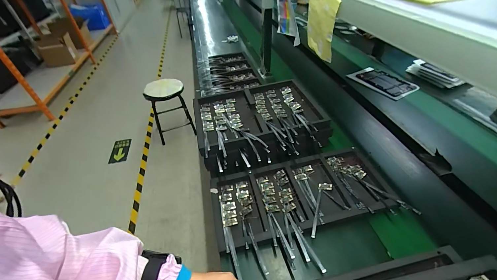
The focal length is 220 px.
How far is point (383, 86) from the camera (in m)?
1.152
